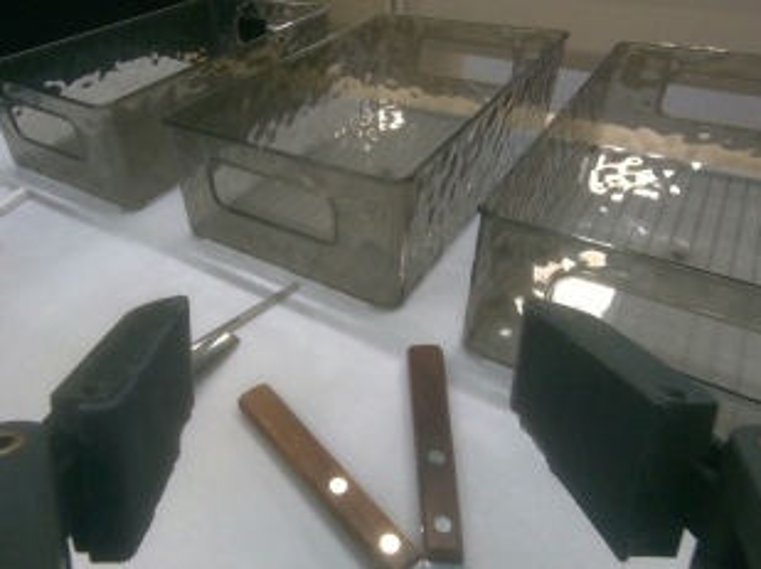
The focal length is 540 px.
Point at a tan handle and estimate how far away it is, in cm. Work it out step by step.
Position in the image: (360, 518)
Edge pixels: (312, 494), (342, 468)
Size in the image = sqrt((342 - 312)**2 + (494 - 468)**2) = 40 px
Actual size ~ 1.4 cm
Distance = focal length * actual size / size in the image = 540 * 1.4 / 40 = 18.9 cm
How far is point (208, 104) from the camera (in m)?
0.33
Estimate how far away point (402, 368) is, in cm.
25.1
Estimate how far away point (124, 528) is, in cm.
6.8
